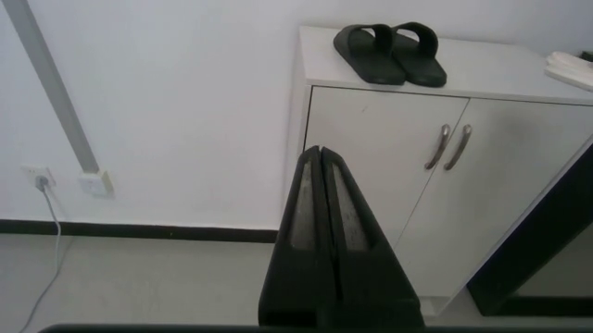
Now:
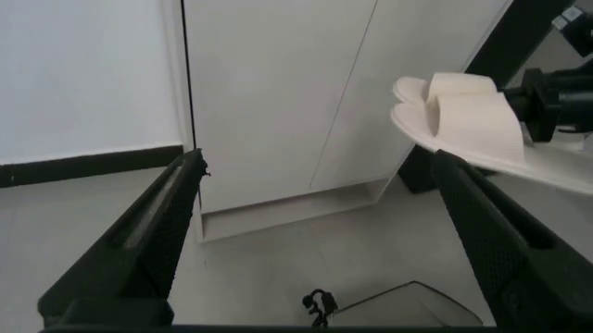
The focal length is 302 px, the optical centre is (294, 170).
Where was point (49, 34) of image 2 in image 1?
[166, 147]
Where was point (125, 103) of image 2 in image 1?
[205, 188]
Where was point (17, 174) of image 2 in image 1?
[122, 227]
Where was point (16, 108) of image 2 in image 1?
[133, 187]
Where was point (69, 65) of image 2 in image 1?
[173, 164]
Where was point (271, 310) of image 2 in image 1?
out of view
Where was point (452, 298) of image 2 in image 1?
out of view
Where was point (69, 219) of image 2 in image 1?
[152, 265]
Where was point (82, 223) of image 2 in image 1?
[161, 269]
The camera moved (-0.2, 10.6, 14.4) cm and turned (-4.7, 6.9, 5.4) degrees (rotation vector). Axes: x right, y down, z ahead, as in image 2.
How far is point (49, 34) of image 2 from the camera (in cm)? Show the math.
In image 1: (166, 147)
Lens distortion: small
Without the rotation = (166, 147) rotated by (4.7, -6.9, -5.4) degrees = (116, 135)
Disparity in y = 135 - 34 = 101 px
Pixels from centre = 135 - 170 = -35 px
Depth = (focal length * move down - pixels from centre * move ahead) / disparity = (302 * 10.6 - (-35) * 14.4) / 101 = (3201.2 - (-504)) / 101 = 3705.2 / 101 = 36.7 cm
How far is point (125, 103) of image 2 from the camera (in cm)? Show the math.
In image 1: (205, 188)
Lens distortion: small
Without the rotation = (205, 188) rotated by (4.7, -6.9, -5.4) degrees = (165, 174)
Disparity in y = 174 - 103 = 71 px
Pixels from centre = 174 - 170 = 4 px
Depth = (focal length * move down - pixels from centre * move ahead) / disparity = (302 * 10.6 - 4 * 14.4) / 71 = (3201.2 - 57.6) / 71 = 3143.6 / 71 = 44.3 cm
